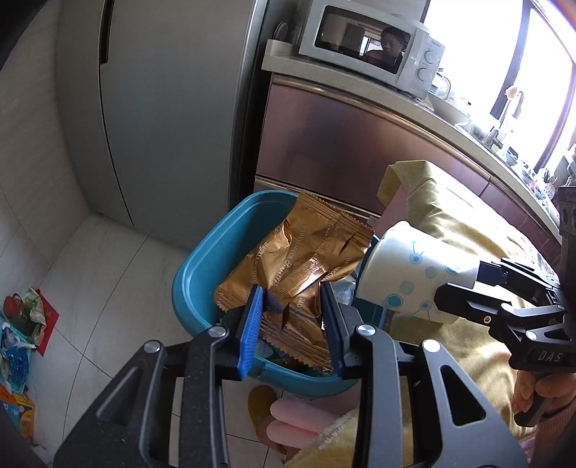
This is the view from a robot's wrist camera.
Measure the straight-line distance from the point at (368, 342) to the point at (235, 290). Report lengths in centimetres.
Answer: In the real scene, the point at (368, 342) and the point at (235, 290) are separated by 8.8 cm, point to point.
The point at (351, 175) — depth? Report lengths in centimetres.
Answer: The scene depth at the point at (351, 175) is 61.0 cm.
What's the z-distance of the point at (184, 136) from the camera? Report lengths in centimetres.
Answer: In camera coordinates, the point at (184, 136) has a depth of 50.9 cm.
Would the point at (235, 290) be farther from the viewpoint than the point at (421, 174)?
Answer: No
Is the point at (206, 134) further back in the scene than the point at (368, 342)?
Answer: Yes
